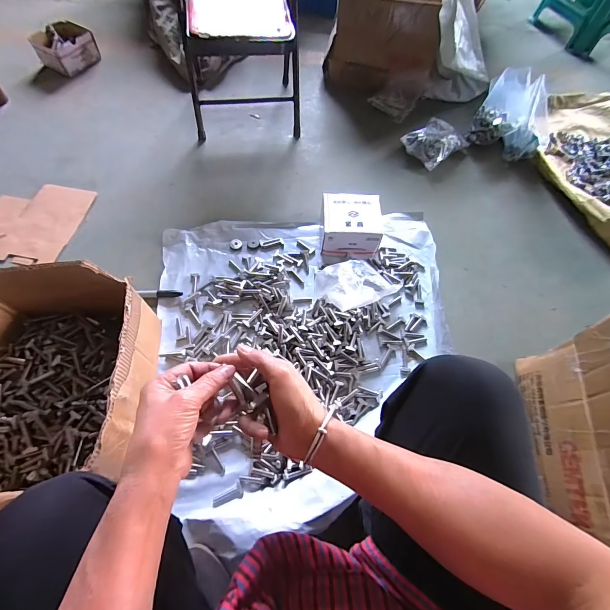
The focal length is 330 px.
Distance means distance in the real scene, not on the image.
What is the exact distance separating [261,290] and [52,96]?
1.099 metres

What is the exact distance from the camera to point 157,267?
0.815m

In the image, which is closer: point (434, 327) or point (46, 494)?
point (46, 494)

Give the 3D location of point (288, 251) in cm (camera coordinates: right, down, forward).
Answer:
(-4.4, -14.0, 85.6)

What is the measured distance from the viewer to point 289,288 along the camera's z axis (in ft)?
2.634

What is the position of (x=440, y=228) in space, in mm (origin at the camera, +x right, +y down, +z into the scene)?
(395, -223, 961)

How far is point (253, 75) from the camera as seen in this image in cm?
123.9

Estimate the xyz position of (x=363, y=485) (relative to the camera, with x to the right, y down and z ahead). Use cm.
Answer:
(5.0, 15.3, 27.9)

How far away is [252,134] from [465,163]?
69.8 cm

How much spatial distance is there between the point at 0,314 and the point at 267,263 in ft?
1.734

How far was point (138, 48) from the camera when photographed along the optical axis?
4.365 ft

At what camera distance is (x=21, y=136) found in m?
1.015

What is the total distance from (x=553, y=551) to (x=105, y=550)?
0.308 m

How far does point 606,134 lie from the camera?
112.7 centimetres

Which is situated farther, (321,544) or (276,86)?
(276,86)

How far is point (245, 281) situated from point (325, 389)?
12.25 inches

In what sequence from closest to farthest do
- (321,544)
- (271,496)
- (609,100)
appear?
(321,544) < (271,496) < (609,100)

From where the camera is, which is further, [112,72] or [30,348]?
[112,72]

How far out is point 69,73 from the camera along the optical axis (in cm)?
117.2

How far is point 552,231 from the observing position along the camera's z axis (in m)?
0.937

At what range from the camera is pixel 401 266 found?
83.8 cm

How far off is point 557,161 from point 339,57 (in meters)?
0.803

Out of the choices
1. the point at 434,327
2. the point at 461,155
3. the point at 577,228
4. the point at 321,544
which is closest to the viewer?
the point at 321,544
